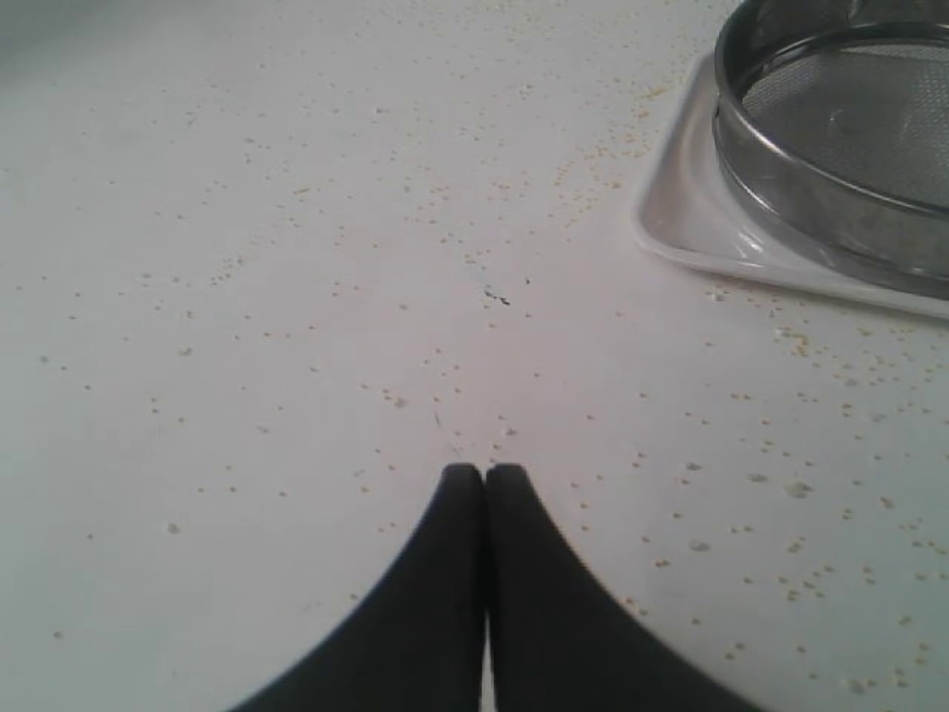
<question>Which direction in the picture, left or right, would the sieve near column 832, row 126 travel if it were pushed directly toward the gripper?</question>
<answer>left</answer>
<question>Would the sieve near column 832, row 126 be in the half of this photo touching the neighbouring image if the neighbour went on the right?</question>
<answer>yes</answer>
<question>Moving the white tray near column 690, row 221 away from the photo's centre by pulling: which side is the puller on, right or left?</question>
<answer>right</answer>
